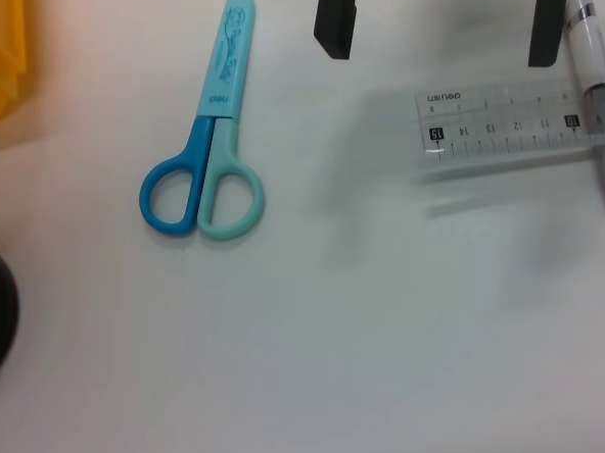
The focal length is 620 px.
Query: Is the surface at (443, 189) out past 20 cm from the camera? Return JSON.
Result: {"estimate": true}
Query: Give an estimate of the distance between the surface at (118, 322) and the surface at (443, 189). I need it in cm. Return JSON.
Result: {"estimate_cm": 14.3}
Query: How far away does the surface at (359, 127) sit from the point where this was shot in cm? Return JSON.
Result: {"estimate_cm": 26.9}
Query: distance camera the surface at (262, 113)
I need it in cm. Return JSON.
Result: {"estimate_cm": 28.0}
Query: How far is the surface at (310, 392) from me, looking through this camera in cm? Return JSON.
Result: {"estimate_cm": 23.1}
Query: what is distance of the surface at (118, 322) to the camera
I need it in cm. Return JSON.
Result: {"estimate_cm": 25.4}
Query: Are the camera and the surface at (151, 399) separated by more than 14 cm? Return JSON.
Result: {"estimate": true}
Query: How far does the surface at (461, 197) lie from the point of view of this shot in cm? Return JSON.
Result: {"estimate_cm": 25.0}
